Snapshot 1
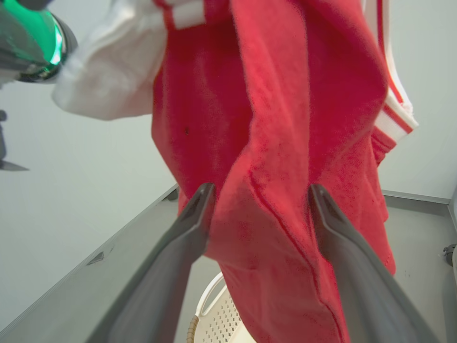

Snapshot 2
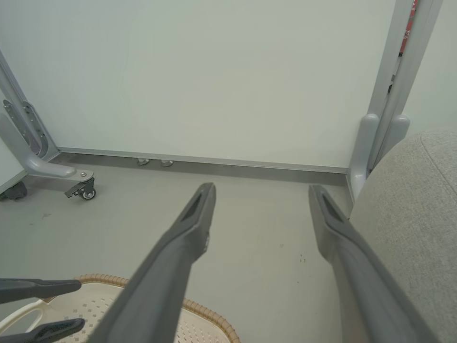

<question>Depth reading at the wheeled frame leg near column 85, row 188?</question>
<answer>690 mm</answer>
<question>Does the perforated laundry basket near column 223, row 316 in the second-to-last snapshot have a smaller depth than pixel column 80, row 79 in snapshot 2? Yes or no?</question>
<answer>yes</answer>
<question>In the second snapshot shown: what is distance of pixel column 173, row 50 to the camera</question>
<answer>531 mm</answer>
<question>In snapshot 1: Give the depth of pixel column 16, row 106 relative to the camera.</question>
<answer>509 mm</answer>
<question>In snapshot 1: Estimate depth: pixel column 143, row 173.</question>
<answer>808 mm</answer>
